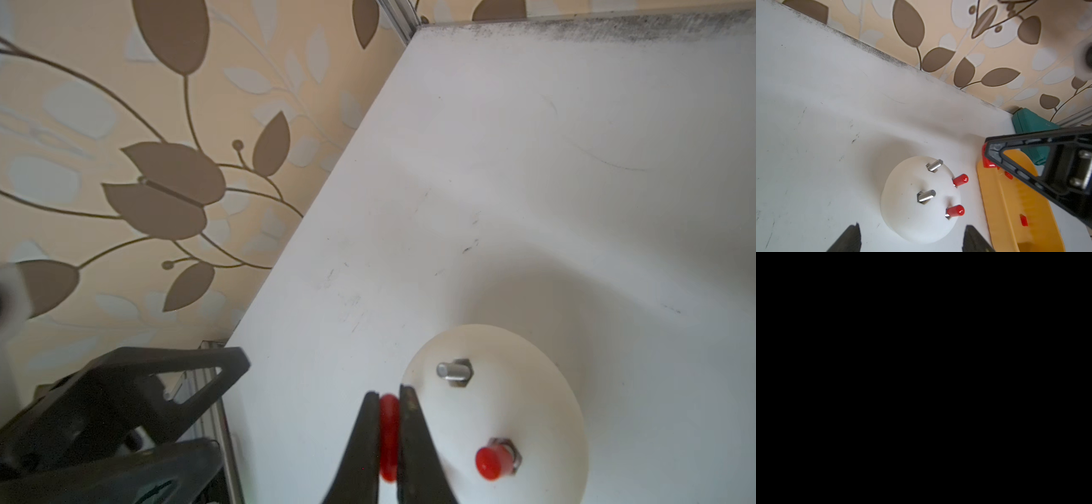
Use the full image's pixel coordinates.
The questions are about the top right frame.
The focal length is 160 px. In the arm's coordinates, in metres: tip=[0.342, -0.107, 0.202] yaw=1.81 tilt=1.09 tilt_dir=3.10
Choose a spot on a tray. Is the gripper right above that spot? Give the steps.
Tray: at (1030, 248)
Going straight down, the gripper lands at: (852, 242)
Error right in the image ≈ 0.411 m
Error up in the image ≈ -0.010 m
Image right, in the arm's axes = (cos(yaw), sin(yaw)) = (cos(1.81), sin(1.81)) = (-0.237, 0.972)
Image up, in the arm's axes = (-sin(yaw), cos(yaw)) = (-0.972, -0.237)
Move = error right × image right + error up × image up = 0.411 × (-0.237, 0.972) + (-0.010) × (-0.972, -0.237) = (-0.088, 0.402) m
Target = tip + move = (0.342, -0.107) + (-0.088, 0.402) = (0.254, 0.295) m
Distance to move = √((-0.088)² + 0.402²) = 0.412 m
Lined up (within 0.02 m)? 0.412 ≥ 0.02, so no
